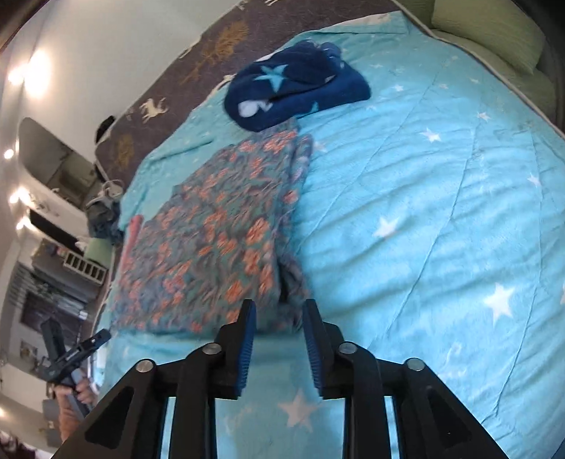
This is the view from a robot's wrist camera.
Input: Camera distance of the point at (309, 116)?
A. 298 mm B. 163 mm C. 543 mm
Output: A
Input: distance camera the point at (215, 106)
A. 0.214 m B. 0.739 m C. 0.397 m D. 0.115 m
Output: B
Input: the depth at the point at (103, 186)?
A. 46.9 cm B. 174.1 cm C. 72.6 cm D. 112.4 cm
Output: D
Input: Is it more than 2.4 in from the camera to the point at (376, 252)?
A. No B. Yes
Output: B
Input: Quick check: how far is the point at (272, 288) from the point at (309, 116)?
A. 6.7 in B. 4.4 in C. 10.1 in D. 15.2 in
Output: C
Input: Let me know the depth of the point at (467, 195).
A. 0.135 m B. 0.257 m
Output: A
